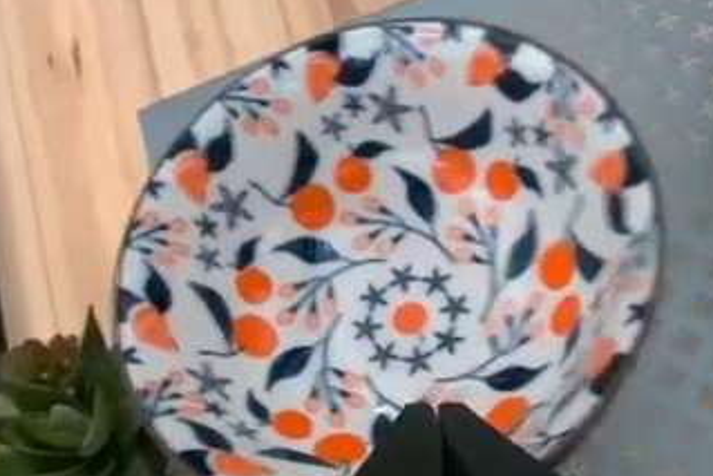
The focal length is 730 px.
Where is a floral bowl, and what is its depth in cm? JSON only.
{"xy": [392, 253], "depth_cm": 20.2}
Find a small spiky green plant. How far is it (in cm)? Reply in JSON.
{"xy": [52, 443], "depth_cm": 30.5}
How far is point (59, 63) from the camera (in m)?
0.469
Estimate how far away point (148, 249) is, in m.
0.173
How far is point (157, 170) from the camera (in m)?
0.172
